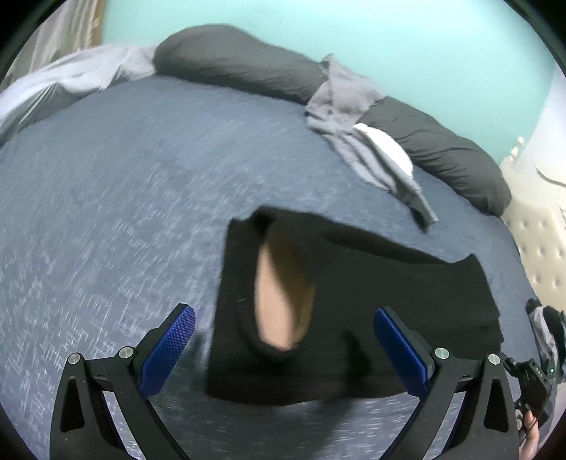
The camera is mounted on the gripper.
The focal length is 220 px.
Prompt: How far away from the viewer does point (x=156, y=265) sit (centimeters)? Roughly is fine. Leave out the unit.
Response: 17

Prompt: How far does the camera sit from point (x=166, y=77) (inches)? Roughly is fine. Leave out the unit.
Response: 22

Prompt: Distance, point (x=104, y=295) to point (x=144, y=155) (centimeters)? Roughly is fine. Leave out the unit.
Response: 22

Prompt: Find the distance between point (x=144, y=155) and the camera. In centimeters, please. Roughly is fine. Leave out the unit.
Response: 26

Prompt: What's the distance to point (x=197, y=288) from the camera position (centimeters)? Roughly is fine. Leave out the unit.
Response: 17

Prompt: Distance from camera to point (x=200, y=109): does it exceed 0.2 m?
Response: yes

